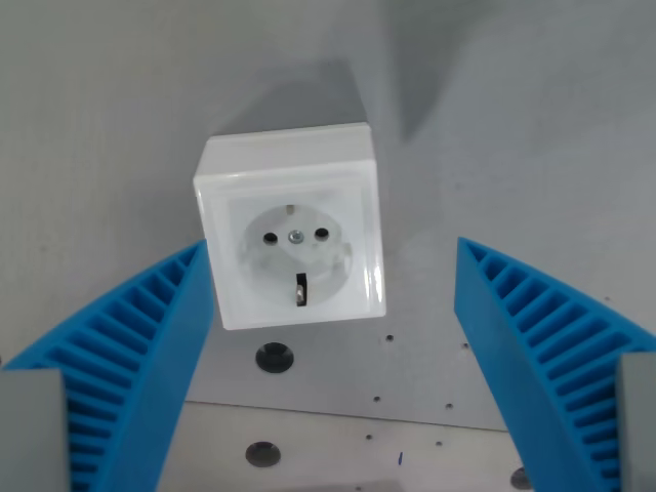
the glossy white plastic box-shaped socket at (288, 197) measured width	6.0 cm
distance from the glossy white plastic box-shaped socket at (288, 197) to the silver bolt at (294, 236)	2.8 cm
